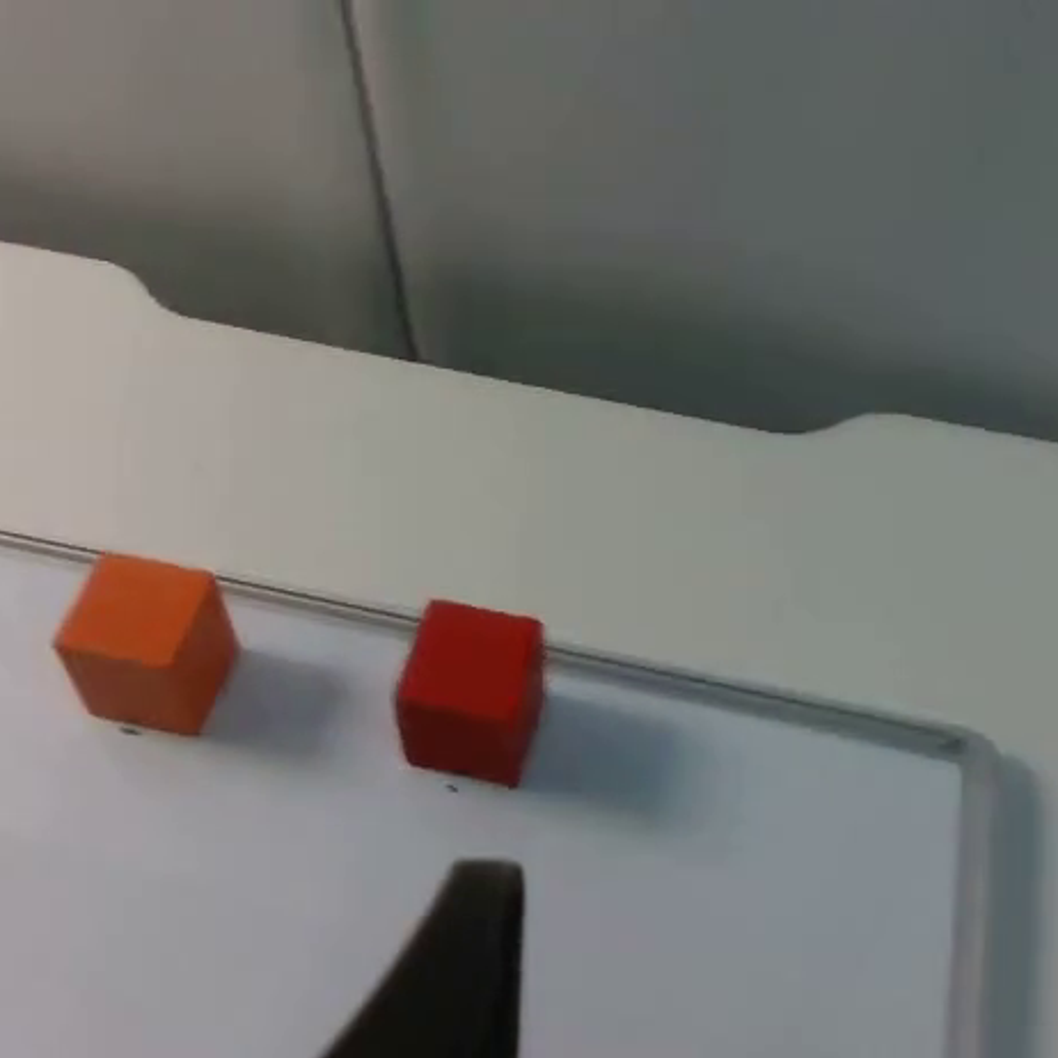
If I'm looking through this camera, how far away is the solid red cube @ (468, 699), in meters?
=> Approximately 0.534 m.
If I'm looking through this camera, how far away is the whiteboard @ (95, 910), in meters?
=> Approximately 0.542 m.
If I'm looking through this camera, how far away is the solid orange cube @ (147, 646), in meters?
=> Approximately 0.554 m.
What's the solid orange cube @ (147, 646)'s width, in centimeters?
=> About 7.3 cm, judging by the image.
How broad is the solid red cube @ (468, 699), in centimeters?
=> 5.7 cm wide.
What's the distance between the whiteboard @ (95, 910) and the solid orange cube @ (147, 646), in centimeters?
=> It comes to 10.3 cm.
